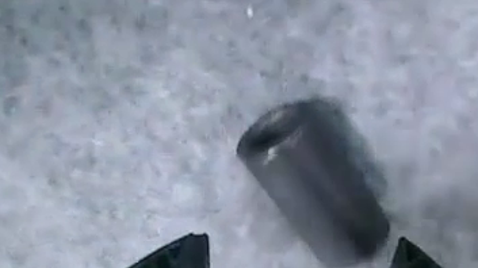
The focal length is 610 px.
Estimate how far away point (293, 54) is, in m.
0.12
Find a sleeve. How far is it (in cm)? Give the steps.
Position in the image: (314, 182)
Edge pixels: (272, 109), (379, 250)
Size in pixels = √((379 − 272)² + (250 − 109)²) = 177 px
True size ≈ 3.8 cm
Depth = focal length × true size ÷ size in pixels = 610 × 3.8 ÷ 177 = 13.1 cm
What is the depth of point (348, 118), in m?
0.13
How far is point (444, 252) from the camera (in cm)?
14.7
